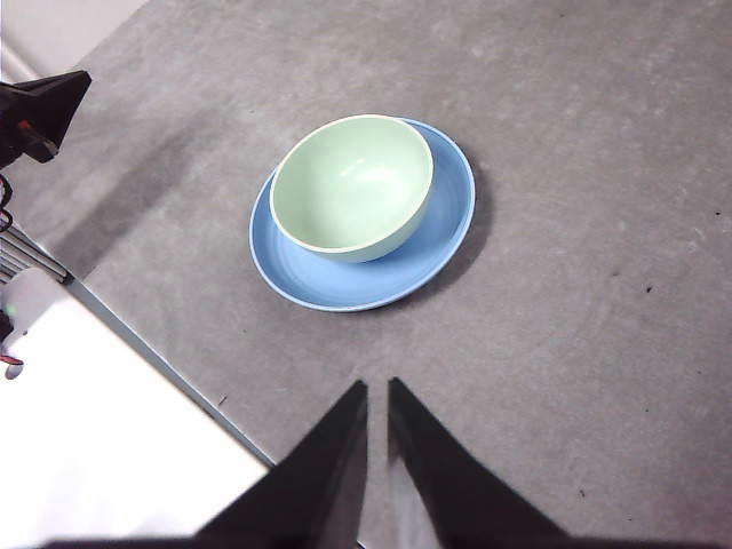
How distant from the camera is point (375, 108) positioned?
0.52 meters

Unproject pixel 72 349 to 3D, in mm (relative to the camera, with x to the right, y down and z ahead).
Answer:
(-276, 70, 472)

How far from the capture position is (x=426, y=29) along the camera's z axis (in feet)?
1.84

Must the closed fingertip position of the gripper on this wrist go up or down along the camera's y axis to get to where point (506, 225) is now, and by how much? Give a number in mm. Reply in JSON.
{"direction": "up", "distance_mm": 68}

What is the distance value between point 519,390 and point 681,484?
0.10 m

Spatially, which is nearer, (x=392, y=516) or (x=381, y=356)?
(x=392, y=516)

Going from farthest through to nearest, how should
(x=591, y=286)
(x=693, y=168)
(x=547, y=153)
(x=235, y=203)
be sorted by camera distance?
1. (x=235, y=203)
2. (x=547, y=153)
3. (x=693, y=168)
4. (x=591, y=286)

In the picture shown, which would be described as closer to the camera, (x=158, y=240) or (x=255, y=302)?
(x=255, y=302)

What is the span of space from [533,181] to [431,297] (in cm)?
13.3

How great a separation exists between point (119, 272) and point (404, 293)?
29.7 centimetres

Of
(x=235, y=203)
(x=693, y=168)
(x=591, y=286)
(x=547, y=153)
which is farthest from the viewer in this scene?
(x=235, y=203)

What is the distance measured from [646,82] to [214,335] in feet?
1.42

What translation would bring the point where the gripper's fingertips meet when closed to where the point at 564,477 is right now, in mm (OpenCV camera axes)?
(117, 98, 200)

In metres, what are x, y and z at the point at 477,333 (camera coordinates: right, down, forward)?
(0.075, 0.045, 0.380)

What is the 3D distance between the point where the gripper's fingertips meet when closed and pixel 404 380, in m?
0.26

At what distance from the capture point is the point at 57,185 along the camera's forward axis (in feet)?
1.95

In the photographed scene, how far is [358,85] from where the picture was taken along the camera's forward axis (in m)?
0.55

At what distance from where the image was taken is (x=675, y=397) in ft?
1.08

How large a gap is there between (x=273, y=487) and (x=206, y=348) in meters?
0.39

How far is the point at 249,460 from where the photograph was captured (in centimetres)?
38.0

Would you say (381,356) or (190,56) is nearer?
(381,356)

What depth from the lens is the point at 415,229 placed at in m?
0.40

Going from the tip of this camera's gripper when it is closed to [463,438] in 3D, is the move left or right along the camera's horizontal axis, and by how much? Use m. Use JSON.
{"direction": "right", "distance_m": 0.059}

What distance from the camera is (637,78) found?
1.492 feet

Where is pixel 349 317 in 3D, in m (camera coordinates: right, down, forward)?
(-0.021, 0.036, 0.417)

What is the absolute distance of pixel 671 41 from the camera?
0.47m

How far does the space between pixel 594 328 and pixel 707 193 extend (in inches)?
5.49
